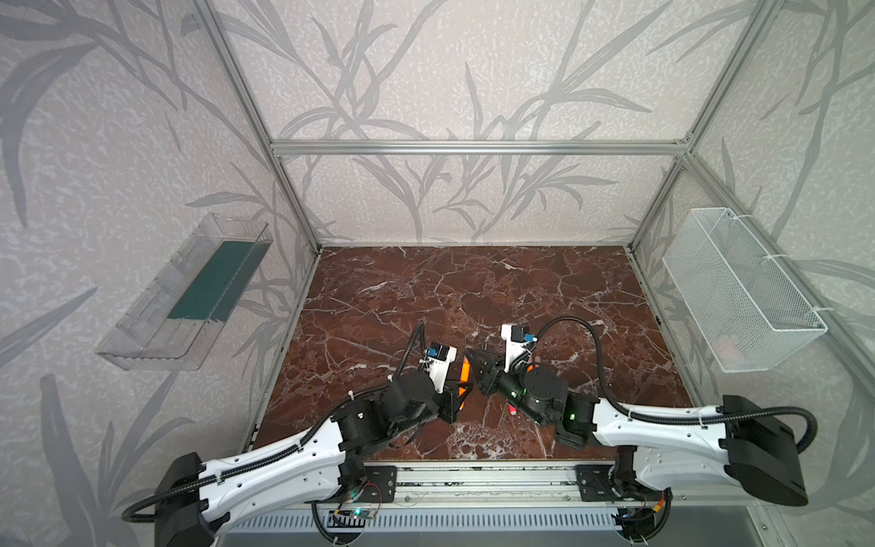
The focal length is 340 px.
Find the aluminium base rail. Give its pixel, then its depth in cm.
(547, 483), 76.7 cm
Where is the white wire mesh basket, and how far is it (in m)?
(743, 322), 0.785 m
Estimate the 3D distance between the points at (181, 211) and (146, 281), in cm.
16.0
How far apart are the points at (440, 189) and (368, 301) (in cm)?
43.3
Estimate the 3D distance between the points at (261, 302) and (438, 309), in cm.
51.3
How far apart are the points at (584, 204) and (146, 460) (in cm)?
127.9
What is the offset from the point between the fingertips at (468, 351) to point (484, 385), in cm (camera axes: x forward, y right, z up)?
-7.6, 2.9, -4.9
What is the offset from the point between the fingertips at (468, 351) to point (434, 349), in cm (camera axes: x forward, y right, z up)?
-7.0, -6.7, 2.0
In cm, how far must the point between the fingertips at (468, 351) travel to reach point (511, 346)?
11.2
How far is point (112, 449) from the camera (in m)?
0.553
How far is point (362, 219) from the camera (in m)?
1.192
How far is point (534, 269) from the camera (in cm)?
117.0
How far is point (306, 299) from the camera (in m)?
1.090
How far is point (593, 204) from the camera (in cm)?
115.5
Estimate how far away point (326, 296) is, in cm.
109.8
